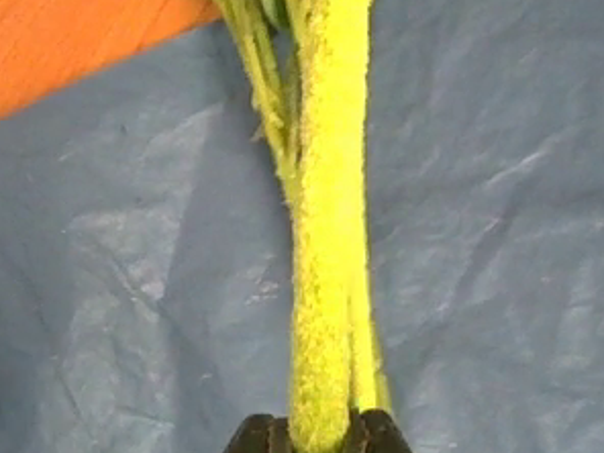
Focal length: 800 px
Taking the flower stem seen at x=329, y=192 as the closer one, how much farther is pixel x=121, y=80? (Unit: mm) 167 mm
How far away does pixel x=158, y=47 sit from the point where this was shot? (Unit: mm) 251 mm
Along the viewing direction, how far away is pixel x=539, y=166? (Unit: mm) 233 mm
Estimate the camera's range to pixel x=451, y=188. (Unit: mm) 235 mm
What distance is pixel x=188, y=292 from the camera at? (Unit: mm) 234 mm
